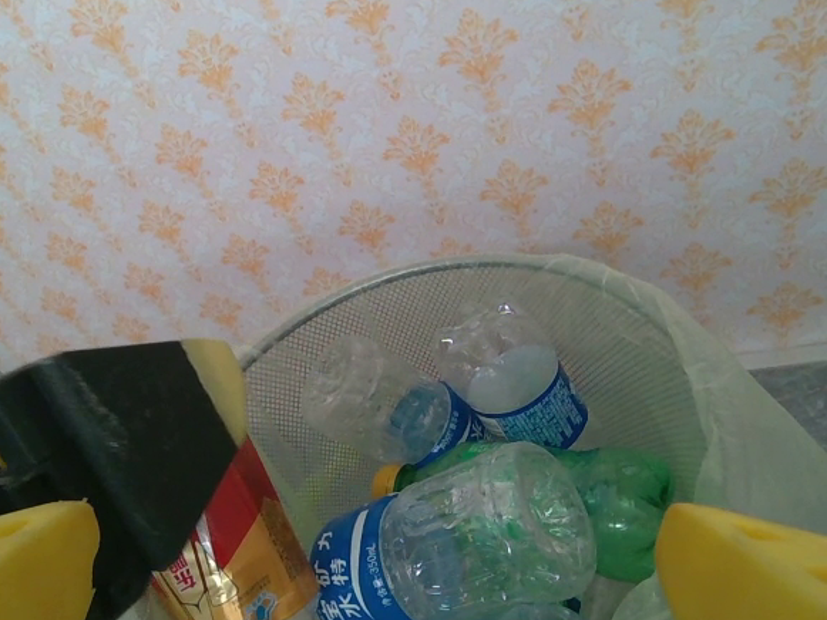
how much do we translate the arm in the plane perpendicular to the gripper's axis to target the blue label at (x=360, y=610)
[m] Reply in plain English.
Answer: The gripper is lined up with the blue label at (x=360, y=610) once it moves 0.007 meters left and 0.137 meters down.
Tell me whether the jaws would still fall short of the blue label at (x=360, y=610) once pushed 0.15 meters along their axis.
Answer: no
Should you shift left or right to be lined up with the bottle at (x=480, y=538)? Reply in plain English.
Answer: Relative to the gripper, the bottle at (x=480, y=538) is on the right.
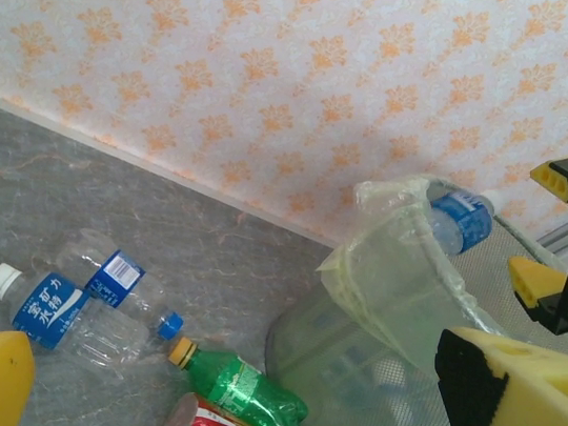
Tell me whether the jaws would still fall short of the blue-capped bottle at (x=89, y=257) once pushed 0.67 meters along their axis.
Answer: no
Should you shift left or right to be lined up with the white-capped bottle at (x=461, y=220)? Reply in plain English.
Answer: Relative to the gripper, the white-capped bottle at (x=461, y=220) is on the right.
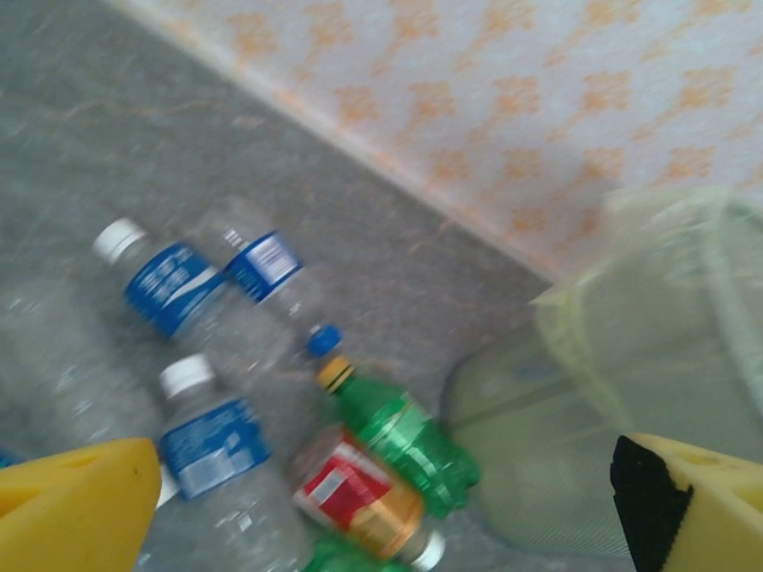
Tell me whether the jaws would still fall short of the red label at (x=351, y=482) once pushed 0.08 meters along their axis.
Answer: yes
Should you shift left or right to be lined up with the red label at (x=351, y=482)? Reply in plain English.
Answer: Relative to the gripper, the red label at (x=351, y=482) is on the left.
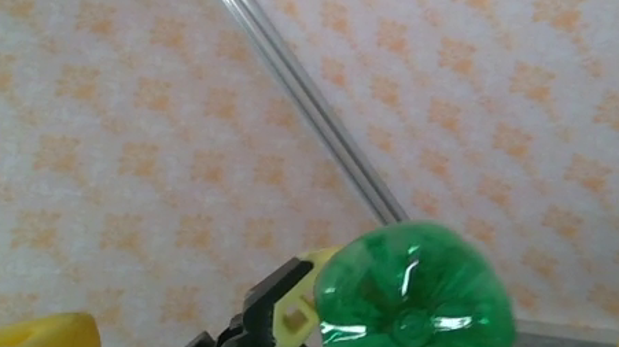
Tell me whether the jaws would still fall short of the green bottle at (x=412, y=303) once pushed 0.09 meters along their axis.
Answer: no
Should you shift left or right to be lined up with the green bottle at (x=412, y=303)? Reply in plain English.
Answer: Relative to the gripper, the green bottle at (x=412, y=303) is on the right.
